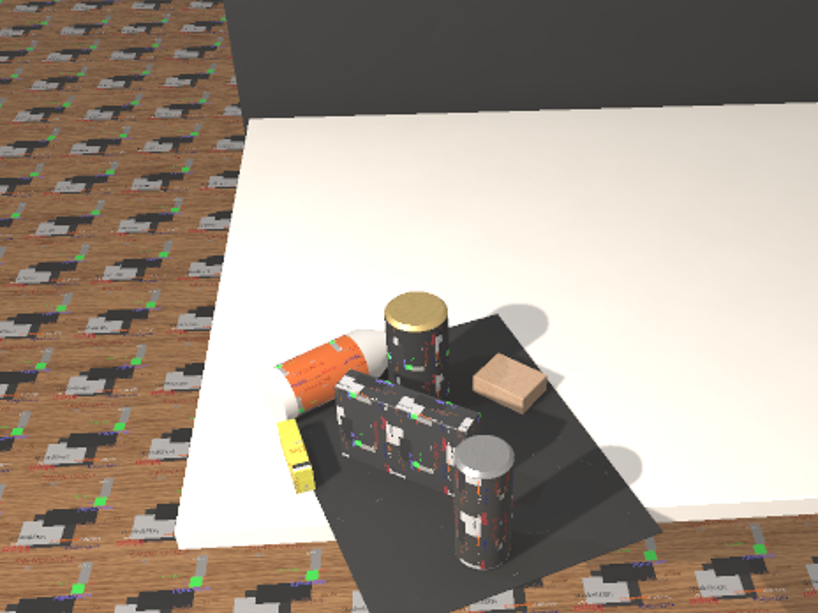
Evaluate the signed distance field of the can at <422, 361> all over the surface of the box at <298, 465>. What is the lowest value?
11 cm

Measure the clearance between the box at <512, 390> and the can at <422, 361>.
3 cm

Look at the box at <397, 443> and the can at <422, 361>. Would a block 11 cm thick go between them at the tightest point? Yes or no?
no

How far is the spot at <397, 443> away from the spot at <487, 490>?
16 cm

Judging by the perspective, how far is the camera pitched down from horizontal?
38 degrees

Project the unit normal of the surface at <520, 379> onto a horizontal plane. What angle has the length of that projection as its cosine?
90 degrees

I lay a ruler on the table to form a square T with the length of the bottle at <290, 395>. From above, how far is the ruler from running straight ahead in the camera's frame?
35 degrees

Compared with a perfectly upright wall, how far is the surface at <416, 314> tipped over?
90 degrees

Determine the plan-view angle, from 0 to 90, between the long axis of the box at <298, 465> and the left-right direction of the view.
73 degrees

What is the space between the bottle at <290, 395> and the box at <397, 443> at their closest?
5 cm

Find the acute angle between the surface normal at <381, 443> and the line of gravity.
90 degrees

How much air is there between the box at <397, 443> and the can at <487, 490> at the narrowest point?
4 cm

